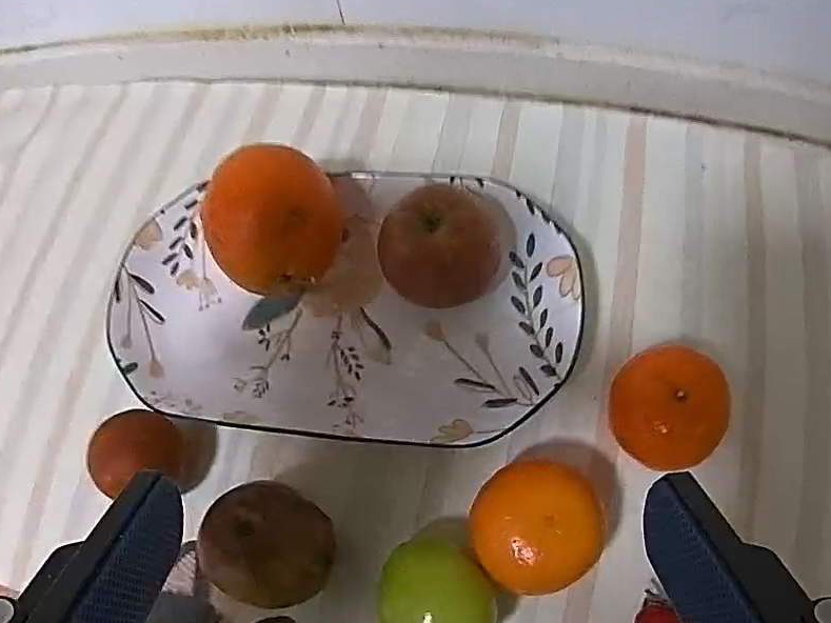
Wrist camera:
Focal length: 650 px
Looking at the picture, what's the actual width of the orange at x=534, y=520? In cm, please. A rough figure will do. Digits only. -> 6
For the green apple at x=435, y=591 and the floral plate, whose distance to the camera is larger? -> floral plate
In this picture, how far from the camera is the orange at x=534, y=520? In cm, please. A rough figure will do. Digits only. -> 27
